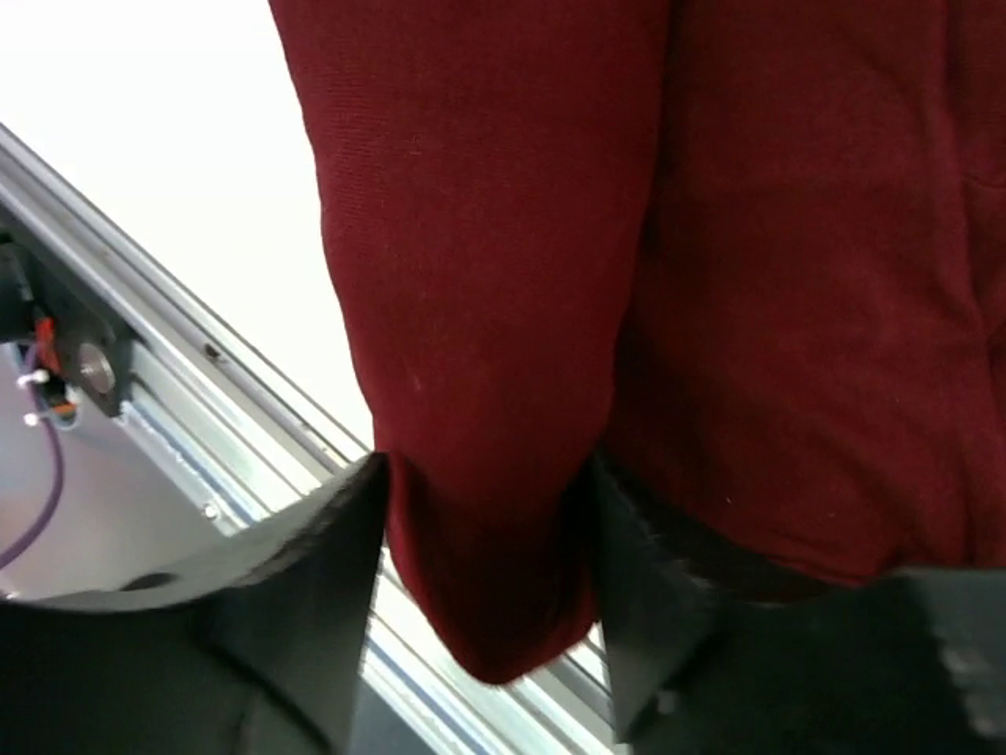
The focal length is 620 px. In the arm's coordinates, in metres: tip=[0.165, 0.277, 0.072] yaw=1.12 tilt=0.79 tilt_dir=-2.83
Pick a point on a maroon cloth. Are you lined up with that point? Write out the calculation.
Maroon cloth: at (693, 236)
Where the gripper would land if lowered vertically: (484, 462)
Gap right in the image ≈ 0.037 m
Gap up in the image ≈ 0.051 m
Image right, in the arm's axes = (cos(yaw), sin(yaw)) = (cos(1.12), sin(1.12)) = (0.436, 0.900)
Image up, in the arm's axes = (-sin(yaw), cos(yaw)) = (-0.900, 0.436)
Move = gap right × image right + gap up × image up = 0.037 × (0.436, 0.900) + 0.051 × (-0.900, 0.436) = (-0.030, 0.056) m
Goal = tip + move = (0.165, 0.277) + (-0.030, 0.056) = (0.135, 0.333) m
Length of the move = √((-0.030)² + 0.056²) = 0.064 m
Lined up (within 0.02 m)? 0.064 ≥ 0.02, so no
